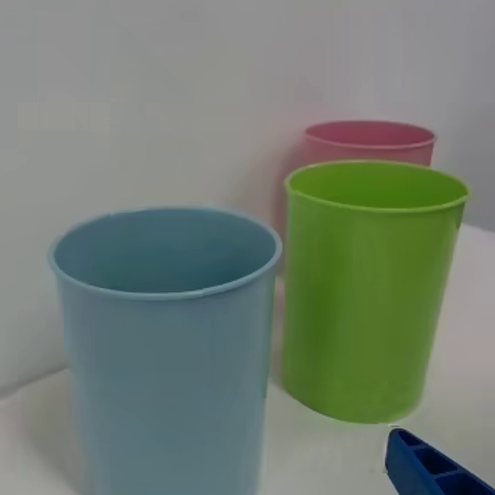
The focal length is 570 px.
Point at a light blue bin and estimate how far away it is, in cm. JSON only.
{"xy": [168, 343], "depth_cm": 35.4}
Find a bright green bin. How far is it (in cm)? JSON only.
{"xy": [366, 269], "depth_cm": 49.7}
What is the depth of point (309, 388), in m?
0.582
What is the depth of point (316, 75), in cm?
76.2
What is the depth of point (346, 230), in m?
0.488
